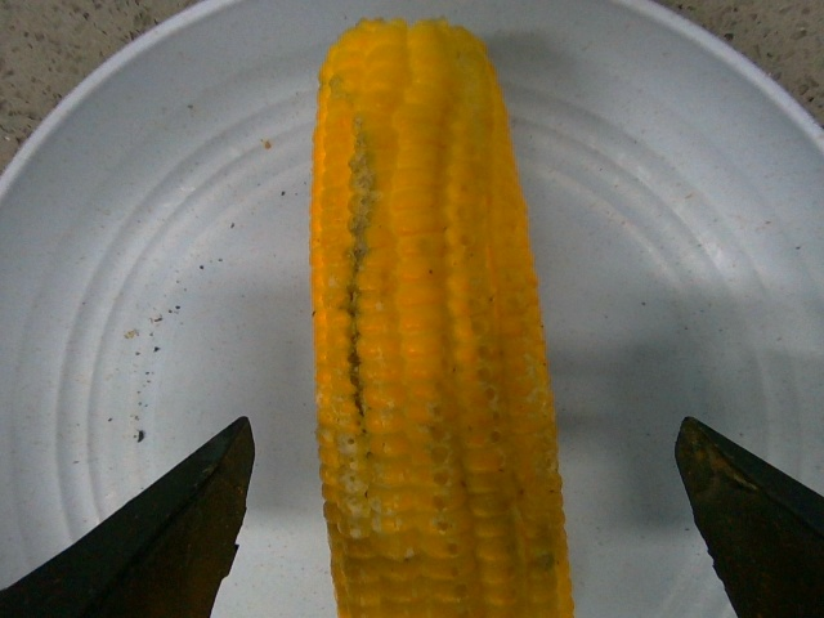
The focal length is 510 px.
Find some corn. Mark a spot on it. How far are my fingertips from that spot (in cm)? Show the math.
Where the fingertips would meet: at (452, 430), depth: about 10.0 cm
Corn: at (439, 449), depth: about 8.5 cm
Ahead = object depth - fingertip depth = 8.5 - 10.0 = -1.5 cm
Right of the fingertips: about -0.3 cm
Down from the fingertips: about 0.0 cm
Distance = sqrt(ahead^2 + right^2 + down^2) = sqrt((-1.5)^2 + (-0.3)^2 + 0.0^2) = 1.5 cm
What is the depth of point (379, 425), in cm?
8.7
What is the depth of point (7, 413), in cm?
12.3
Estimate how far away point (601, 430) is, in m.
0.129
